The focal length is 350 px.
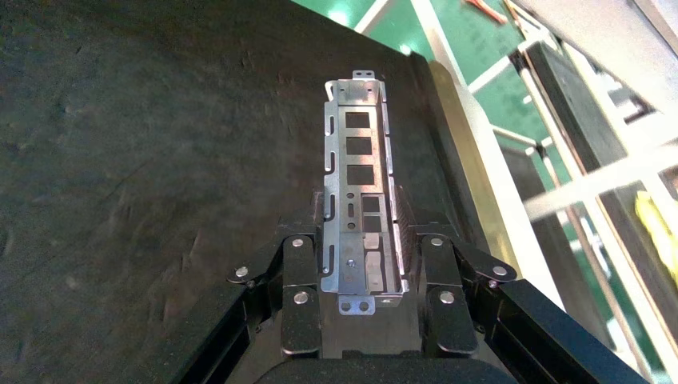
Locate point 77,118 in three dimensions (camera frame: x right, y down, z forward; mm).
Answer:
(-132, -39, 174)

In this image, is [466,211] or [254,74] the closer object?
[254,74]

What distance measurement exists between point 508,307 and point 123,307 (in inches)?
6.29

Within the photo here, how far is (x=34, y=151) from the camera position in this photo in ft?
0.519

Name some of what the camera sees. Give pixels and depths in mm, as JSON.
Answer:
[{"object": "black container", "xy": [160, 160], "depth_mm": 191}]

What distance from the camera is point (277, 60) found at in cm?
27.2

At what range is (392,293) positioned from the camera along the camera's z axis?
0.443ft

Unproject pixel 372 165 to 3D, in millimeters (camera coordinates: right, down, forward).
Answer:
(16, -15, 165)

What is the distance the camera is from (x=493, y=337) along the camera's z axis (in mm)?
106

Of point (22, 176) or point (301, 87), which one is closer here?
point (22, 176)

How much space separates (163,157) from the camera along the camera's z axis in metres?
0.193

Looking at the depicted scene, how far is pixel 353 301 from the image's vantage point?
0.441 feet

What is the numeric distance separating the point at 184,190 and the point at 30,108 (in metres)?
0.077

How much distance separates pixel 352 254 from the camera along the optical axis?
0.144 meters

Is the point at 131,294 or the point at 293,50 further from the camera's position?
the point at 293,50

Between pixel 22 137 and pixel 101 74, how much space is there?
0.052 meters

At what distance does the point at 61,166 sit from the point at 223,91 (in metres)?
0.104

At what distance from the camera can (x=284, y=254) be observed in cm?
11.4
